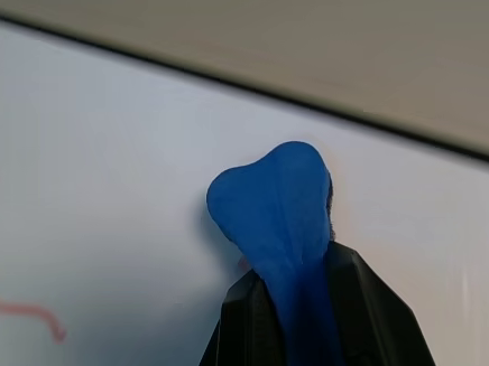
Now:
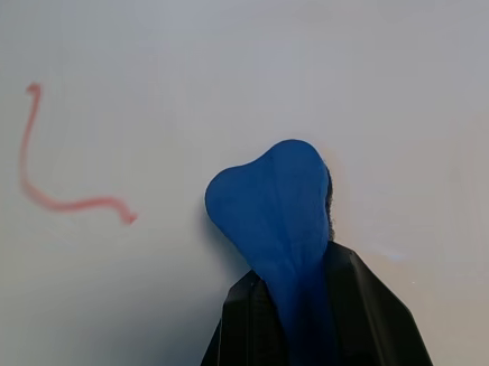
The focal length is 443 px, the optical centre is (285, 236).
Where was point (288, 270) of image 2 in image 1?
moved
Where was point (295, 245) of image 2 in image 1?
moved
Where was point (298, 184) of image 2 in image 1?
moved
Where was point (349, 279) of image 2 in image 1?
on the gripper
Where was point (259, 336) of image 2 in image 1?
on the gripper
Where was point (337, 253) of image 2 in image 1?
on the gripper
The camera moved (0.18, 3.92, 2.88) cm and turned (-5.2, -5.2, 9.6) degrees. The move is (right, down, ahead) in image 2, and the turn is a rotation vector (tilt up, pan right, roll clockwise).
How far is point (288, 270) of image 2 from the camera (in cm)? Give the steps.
In image 1: it moved, so can't triangulate
Depth ≈ 12.5 cm
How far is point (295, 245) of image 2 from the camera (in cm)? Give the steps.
In image 1: it moved, so can't triangulate
Depth ≈ 12.7 cm
